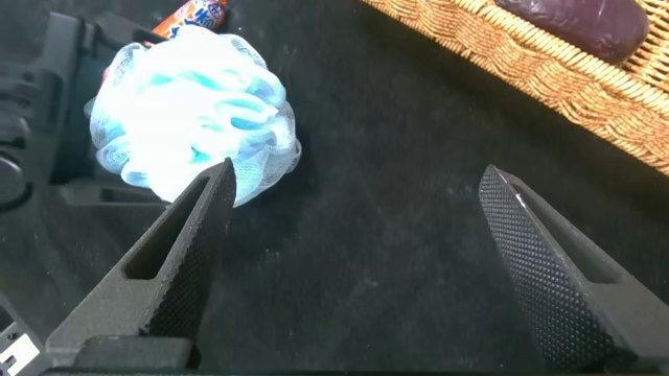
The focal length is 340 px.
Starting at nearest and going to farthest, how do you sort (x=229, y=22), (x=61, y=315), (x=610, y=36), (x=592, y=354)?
(x=592, y=354), (x=610, y=36), (x=229, y=22), (x=61, y=315)

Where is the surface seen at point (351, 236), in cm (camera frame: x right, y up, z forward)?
(1.5, -3.5, 26.7)

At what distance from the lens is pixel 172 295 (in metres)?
0.079

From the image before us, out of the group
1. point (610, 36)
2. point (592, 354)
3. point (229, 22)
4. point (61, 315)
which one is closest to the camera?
point (592, 354)

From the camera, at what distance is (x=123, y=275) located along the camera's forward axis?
0.079 metres

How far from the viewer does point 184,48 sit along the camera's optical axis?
198 millimetres

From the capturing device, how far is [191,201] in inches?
4.10

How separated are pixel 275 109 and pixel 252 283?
6.03 inches

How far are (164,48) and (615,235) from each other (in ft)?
1.002

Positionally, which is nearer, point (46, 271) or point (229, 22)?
point (229, 22)

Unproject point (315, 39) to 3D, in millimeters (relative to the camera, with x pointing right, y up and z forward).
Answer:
(-14, 130, 288)

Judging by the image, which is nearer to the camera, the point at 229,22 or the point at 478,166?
the point at 478,166

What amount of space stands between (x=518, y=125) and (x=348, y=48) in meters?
0.144

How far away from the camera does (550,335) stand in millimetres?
82

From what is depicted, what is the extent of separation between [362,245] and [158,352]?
0.688 feet

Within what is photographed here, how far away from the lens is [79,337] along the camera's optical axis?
0.066 meters

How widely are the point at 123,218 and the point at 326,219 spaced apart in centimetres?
20.6

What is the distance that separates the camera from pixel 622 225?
0.218 metres

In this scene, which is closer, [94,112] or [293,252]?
[94,112]

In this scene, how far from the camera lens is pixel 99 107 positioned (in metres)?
0.203

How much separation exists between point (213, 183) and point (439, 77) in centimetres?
20.7

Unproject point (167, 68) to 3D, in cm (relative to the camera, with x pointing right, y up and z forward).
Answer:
(-9.5, 7.1, 19.5)

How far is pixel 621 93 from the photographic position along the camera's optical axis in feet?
0.559
